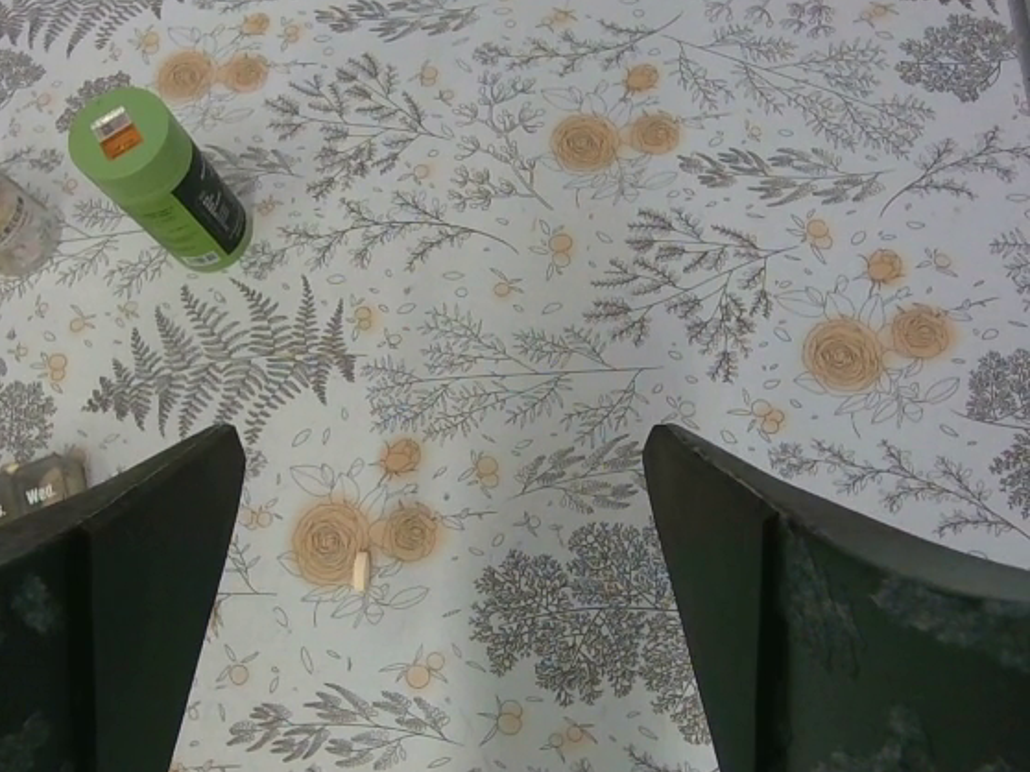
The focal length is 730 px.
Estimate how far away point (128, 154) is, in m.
0.326
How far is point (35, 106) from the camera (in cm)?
47.6
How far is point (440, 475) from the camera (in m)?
0.375
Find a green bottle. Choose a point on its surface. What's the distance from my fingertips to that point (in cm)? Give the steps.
Where the fingertips would meet: at (437, 447), depth ≈ 14.9 cm
Green bottle: at (133, 150), depth ≈ 32.6 cm
Forward = object depth - fingertip depth = 32.6 - 14.9 = 17.7 cm
Right of the fingertips ≈ -14.0 cm
Down from the fingertips ≈ -11.1 cm
Total distance = sqrt(forward^2 + right^2 + down^2) = sqrt(17.7^2 + (-14.0)^2 + (-11.1)^2) = 25.1 cm
